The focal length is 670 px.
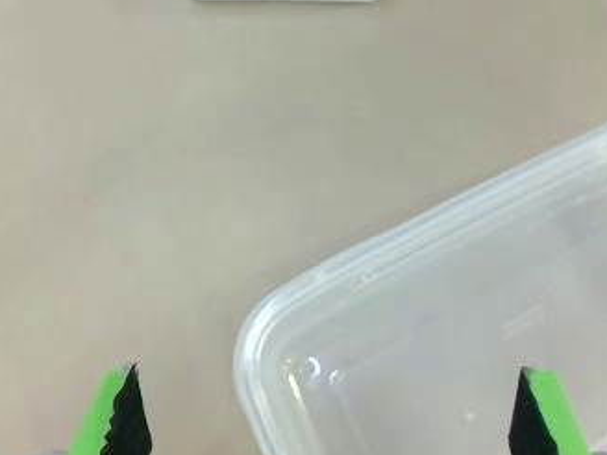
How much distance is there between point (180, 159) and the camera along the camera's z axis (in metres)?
0.39

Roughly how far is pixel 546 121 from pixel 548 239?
0.255ft

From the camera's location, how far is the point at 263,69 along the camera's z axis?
15.88 inches

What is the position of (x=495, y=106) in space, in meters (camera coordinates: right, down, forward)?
(0.122, -0.076, 0.410)

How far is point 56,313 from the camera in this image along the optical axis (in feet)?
1.20

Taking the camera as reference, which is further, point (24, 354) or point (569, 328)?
point (569, 328)

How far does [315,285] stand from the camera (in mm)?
276

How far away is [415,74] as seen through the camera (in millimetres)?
410

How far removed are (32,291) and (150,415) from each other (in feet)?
0.32

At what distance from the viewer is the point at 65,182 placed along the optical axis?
38.0 centimetres

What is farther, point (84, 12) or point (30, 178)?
point (84, 12)

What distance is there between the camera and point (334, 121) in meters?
0.40

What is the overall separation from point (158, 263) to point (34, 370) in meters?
0.10

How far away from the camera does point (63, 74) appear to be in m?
0.39

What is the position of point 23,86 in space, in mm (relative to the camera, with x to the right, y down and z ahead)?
(-175, -87, 390)

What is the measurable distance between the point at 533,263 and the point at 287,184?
0.16 metres
